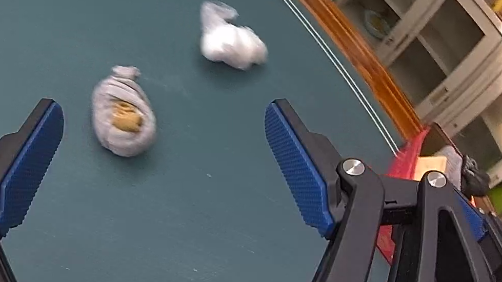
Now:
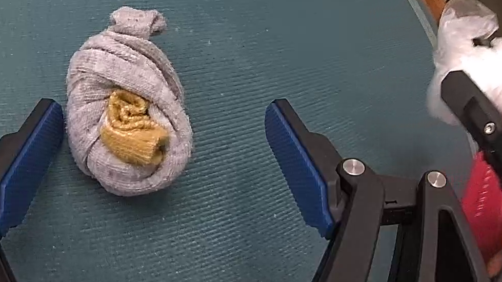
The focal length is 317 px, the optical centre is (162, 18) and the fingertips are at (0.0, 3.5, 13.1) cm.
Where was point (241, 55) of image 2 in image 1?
[197, 99]
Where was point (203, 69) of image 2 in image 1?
[170, 109]
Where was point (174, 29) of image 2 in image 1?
[145, 79]
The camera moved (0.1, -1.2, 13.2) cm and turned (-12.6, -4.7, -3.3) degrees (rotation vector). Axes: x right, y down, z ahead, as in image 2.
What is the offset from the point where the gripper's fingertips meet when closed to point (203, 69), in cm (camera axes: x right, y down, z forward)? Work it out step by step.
Match in image 1: (170, 109)
Lens distortion: too large to triangulate
Estimated depth ≈ 15.1 cm
Right of the camera = (x - centre x) * depth / focal length = (203 - 162) * 15.1 / 317 = 2.0 cm
Down from the camera = (y - centre y) * depth / focal length = (69 - 18) * 15.1 / 317 = 2.4 cm
From the fingertips = (right, down, depth) - fingertips = (2.0, 2.4, 15.1) - (0.0, 3.5, 13.1) = (2.0, -1.1, 2.0) cm
Would the fingertips close on that exact spot? no
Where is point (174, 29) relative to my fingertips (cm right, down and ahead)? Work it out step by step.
Match in image 1: (145, 79)
Lens distortion: too large to triangulate
Estimated depth ≈ 15.9 cm
Right of the camera = (x - centre x) * depth / focal length = (174 - 162) * 15.9 / 317 = 0.6 cm
Down from the camera = (y - centre y) * depth / focal length = (29 - 18) * 15.9 / 317 = 0.6 cm
From the fingertips = (right, down, depth) - fingertips = (0.6, 0.6, 15.9) - (0.0, 3.5, 13.1) = (0.6, -2.9, 2.8) cm
Would the fingertips close on that exact spot? no
